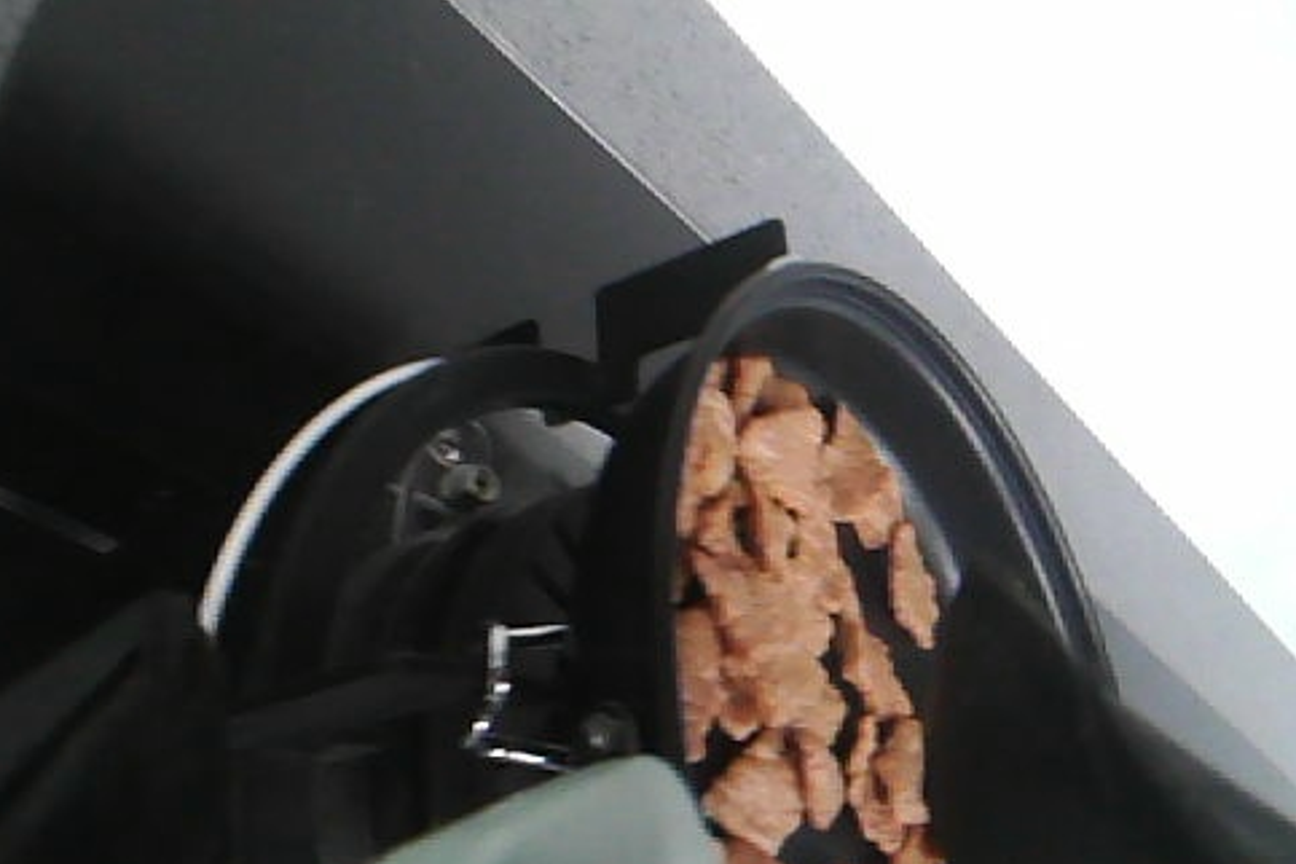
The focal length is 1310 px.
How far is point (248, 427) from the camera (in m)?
0.237
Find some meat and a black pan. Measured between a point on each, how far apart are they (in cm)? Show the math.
Meat: at (913, 583), depth ~ 27.2 cm
Black pan: at (835, 328), depth ~ 24.9 cm
Gap in the image plane ~ 5.5 cm
Depth gap = 27.2 - 24.9 = 2.3 cm
Distance = sqrt(gap in the image plane**2 + depth gap**2) = sqrt(5.5**2 + 2.3**2) = 6.0 cm
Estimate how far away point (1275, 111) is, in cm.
45.0
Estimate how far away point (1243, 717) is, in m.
0.686
